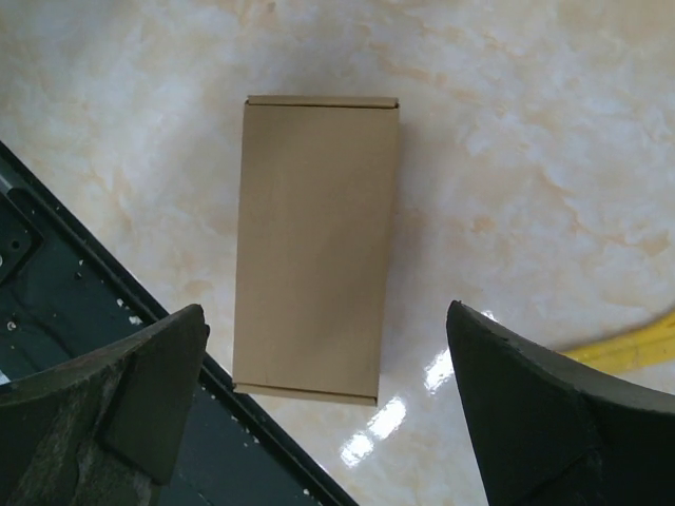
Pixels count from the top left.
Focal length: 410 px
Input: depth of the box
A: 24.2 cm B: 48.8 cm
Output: A
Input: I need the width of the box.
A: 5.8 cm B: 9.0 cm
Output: B
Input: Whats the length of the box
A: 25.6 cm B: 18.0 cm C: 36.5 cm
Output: B
